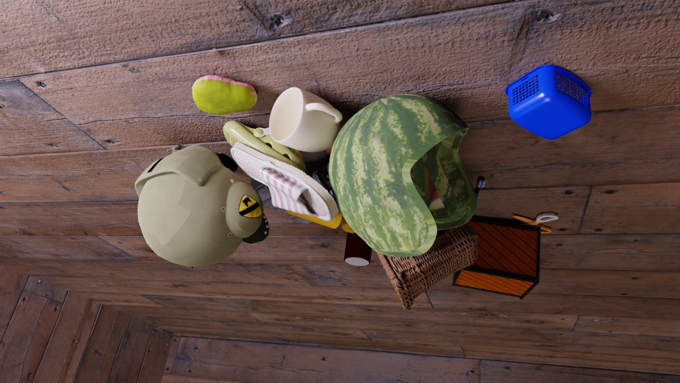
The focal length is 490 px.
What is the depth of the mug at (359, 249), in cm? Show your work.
Opposite edges: (354, 233), (354, 265)
Actual span across the line of sight ~ 9.1 cm
Apparent span = 265 - 233 = 32 px
Depth = focal length * actual span / apparent span = 490 * 9.1 / 32 = 139.3 cm
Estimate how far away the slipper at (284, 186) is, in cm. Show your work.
Opposite edges: (233, 159), (336, 205)
Actual span across the line of sight ~ 20.0 cm
Apparent span = sqrt((336 - 233)**2 + (205 - 159)**2) = 113 px
Depth = focal length * actual span / apparent span = 490 * 20.0 / 113 = 86.7 cm
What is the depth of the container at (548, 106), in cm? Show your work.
Opposite edges: (505, 94), (591, 94)
Actual span across the line of sight ~ 13.2 cm
Apparent span = 591 - 505 = 86 px
Depth = focal length * actual span / apparent span = 490 * 13.2 / 86 = 75.2 cm
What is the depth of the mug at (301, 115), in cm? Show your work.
Opposite edges: (271, 108), (336, 136)
Actual span across the line of sight ~ 11.9 cm
Apparent span = sqrt((336 - 271)**2 + (136 - 108)**2) = 71 px
Depth = focal length * actual span / apparent span = 490 * 11.9 / 71 = 82.1 cm
